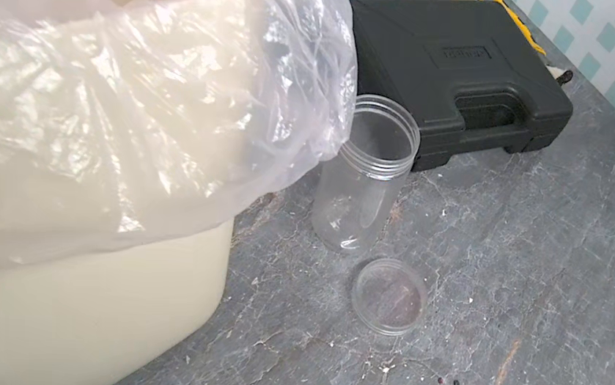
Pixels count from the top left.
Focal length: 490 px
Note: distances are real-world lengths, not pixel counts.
[request] Calculate the distance from the spot at (245, 28) to the spot at (592, 23). No need to be exact.
[reply] About 72 centimetres, straight-line.
[request] I need to know: is the spot at (592, 23) nearer the camera than the spot at (561, 364) is? Yes or no?
[reply] no
[request] How far back from the lens is the spot at (374, 169)? No need to be exact.
[reply] 36 centimetres or so.
[request] Which of these two is further from the camera: the spot at (255, 237), the spot at (435, 31)?
[reply] The spot at (435, 31), I'd say.
[request] Which one is closer up, the spot at (462, 169) or the spot at (245, 28)?
[reply] The nearer one is the spot at (245, 28).
[request] Estimate the real-world distance between the spot at (255, 237) and the spot at (374, 169). No need to be exact.
[reply] I'd say 13 centimetres.
[request] Calculate the distance from the spot at (561, 364) to the spot at (435, 31). No need to be exact.
[reply] About 36 centimetres, straight-line.
